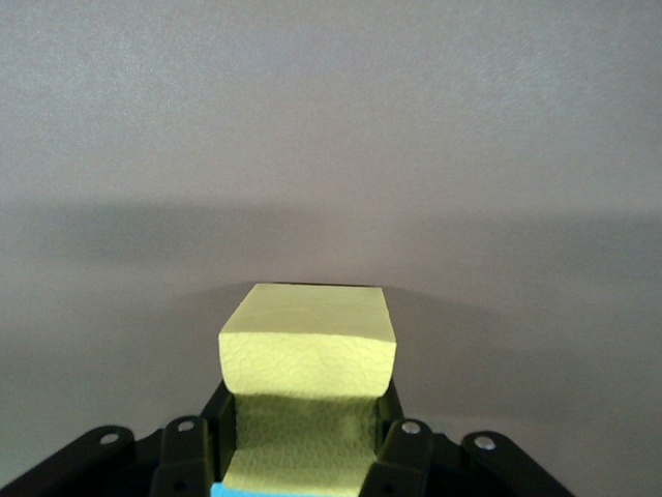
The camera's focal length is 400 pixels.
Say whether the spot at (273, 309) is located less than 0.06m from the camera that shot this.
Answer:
No
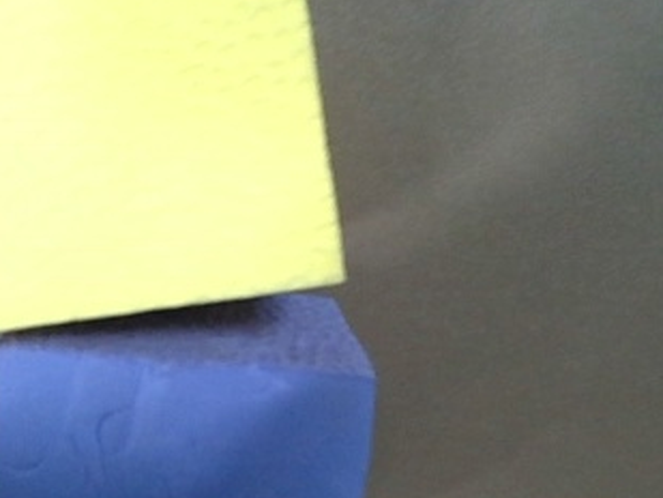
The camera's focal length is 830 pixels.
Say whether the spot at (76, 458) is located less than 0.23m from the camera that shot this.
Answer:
Yes
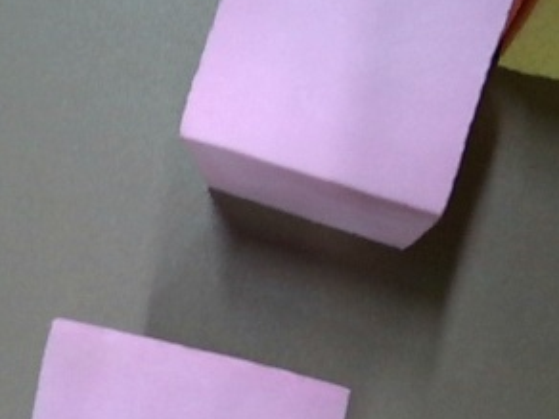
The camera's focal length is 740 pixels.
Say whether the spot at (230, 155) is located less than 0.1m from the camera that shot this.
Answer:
No
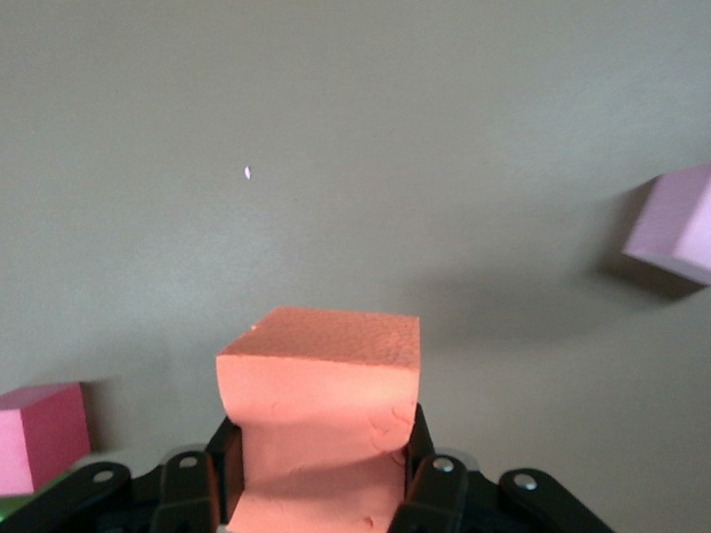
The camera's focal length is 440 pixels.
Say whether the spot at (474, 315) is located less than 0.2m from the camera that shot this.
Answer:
No
